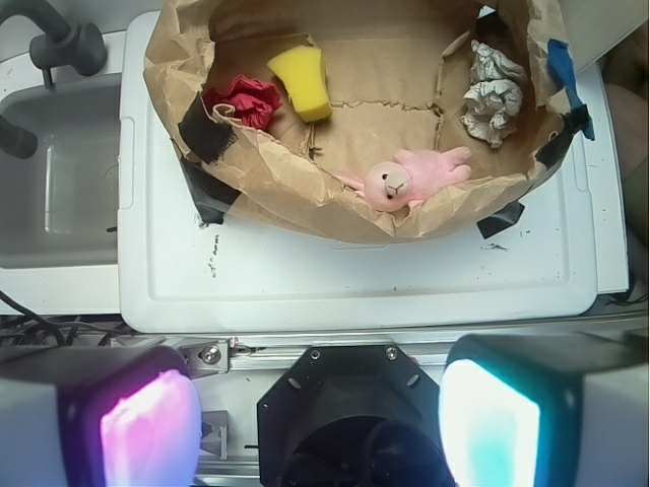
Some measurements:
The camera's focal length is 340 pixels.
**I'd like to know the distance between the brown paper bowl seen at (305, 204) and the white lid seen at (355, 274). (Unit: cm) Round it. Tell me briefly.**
Close to 13 cm.

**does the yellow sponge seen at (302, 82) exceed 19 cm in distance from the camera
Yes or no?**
yes

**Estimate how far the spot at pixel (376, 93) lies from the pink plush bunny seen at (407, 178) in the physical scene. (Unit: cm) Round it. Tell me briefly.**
Close to 9 cm.

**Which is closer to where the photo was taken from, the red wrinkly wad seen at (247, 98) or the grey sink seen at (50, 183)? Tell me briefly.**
The red wrinkly wad, it seems.

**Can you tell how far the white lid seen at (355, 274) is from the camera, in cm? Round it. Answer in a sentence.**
The white lid seen at (355, 274) sits about 28 cm away.

